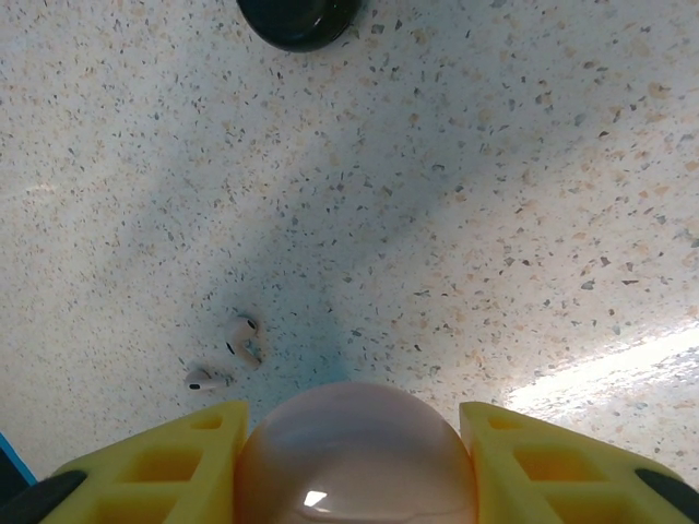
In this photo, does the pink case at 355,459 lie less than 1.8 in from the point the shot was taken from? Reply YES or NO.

NO

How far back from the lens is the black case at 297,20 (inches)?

approx. 5.5 in

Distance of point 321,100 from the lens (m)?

approx. 0.166 m

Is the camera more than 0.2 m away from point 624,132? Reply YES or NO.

NO

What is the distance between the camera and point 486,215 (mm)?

approx. 152 mm

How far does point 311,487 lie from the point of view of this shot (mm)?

approx. 75 mm

